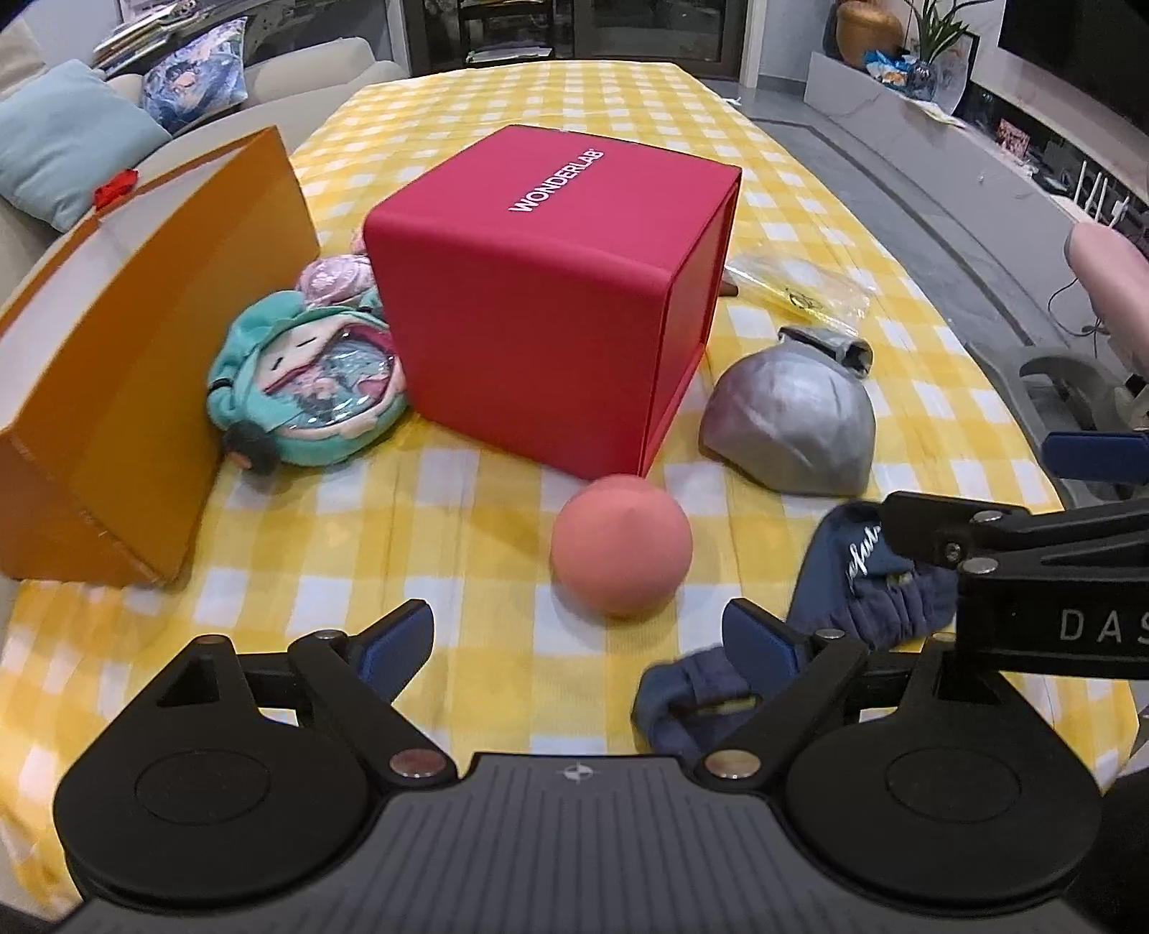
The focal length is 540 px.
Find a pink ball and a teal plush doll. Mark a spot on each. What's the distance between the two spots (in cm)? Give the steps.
Pink ball: at (622, 553), depth ~ 18.3 cm
Teal plush doll: at (309, 380), depth ~ 25.6 cm
Difference across the image ~ 17.5 cm
Depth difference = 25.6 - 18.3 = 7.3 cm
Total distance = sqrt(difference across the image**2 + depth difference**2) = sqrt(17.5**2 + 7.3**2) = 19.0 cm
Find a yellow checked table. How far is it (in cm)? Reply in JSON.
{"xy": [459, 532], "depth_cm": 22.8}
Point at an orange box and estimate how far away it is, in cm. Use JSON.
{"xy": [144, 337], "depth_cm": 18.3}
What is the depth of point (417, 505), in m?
0.235
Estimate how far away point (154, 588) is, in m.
0.209
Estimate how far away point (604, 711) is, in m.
0.187
